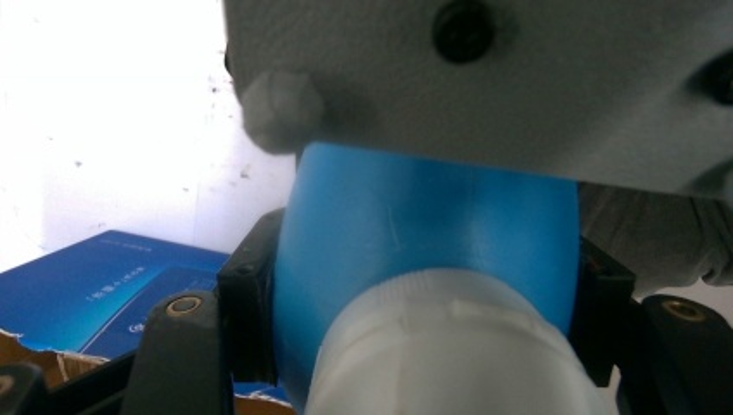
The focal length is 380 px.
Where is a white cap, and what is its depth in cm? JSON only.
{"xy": [450, 346], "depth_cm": 5.2}
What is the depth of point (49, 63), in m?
0.32
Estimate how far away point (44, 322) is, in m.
0.22
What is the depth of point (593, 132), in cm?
4.6
